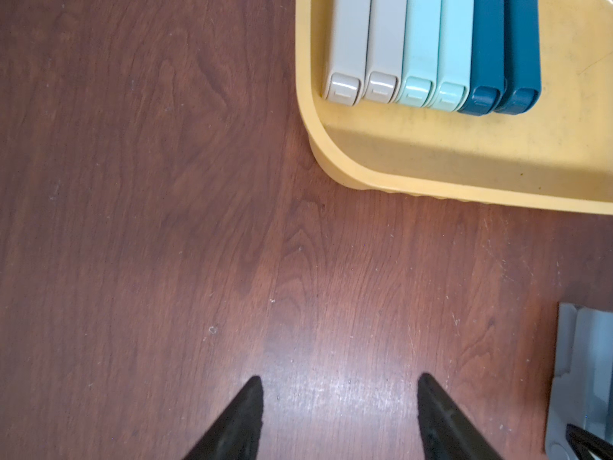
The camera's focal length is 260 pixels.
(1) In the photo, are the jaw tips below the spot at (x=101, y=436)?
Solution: No.
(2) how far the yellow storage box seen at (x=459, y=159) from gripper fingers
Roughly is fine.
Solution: Looks like 21 cm.
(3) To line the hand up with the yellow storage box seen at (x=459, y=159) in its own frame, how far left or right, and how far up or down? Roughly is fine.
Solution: Go 10 cm right and 4 cm up.
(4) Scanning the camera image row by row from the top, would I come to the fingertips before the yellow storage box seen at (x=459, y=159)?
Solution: No.
